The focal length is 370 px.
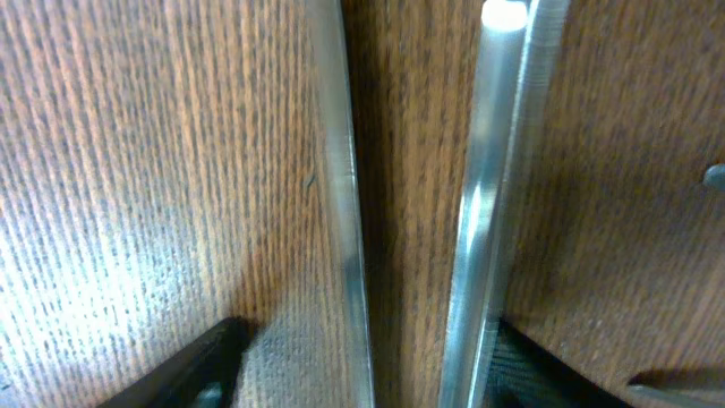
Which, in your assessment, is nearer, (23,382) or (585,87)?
(585,87)

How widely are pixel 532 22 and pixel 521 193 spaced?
3.5 cm

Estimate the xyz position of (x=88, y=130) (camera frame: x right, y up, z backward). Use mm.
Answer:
(-57, 15, -75)

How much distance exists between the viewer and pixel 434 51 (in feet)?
0.230

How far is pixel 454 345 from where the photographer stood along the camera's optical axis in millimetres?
99

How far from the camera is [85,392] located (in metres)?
0.103

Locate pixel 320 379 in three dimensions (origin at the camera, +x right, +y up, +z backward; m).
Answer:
(-0.012, -0.049, -0.103)

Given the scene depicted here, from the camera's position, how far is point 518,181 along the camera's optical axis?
0.081 meters

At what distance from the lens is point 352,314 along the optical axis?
0.309ft

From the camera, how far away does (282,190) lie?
80 mm

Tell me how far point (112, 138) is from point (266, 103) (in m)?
0.033

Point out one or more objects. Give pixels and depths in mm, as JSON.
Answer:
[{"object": "handles", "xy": [346, 228], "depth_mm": 84}]

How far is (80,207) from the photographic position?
8.1 centimetres

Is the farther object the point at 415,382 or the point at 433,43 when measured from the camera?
the point at 415,382

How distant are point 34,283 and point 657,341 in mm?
162

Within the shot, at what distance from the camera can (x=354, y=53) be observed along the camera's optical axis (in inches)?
2.74
